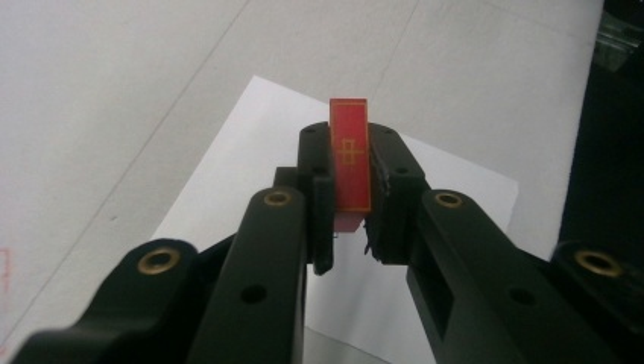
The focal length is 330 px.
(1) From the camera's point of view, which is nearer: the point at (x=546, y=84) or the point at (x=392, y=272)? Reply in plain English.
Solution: Of the point at (x=546, y=84) and the point at (x=392, y=272), the one in front from the camera's view is the point at (x=392, y=272).
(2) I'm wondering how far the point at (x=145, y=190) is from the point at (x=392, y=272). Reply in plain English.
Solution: The actual distance between the point at (x=392, y=272) and the point at (x=145, y=190) is close to 12.0 cm.
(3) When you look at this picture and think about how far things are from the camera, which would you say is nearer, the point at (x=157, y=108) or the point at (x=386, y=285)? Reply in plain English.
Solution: From the camera's viewpoint, the closer of the point at (x=157, y=108) and the point at (x=386, y=285) is the point at (x=386, y=285).
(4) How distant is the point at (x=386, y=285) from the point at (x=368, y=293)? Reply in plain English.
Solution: The vector from the point at (x=368, y=293) to the point at (x=386, y=285) has a length of 0.9 cm.
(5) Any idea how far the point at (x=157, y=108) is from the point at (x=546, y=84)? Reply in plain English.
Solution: The distance separating the point at (x=157, y=108) and the point at (x=546, y=84) is roughly 21.3 cm.
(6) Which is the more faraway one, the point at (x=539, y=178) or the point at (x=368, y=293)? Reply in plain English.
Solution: Of the two, the point at (x=539, y=178) and the point at (x=368, y=293), the farther is the point at (x=539, y=178).
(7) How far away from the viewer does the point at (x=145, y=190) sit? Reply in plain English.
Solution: The estimated depth of the point at (x=145, y=190) from the camera is 15.4 cm.
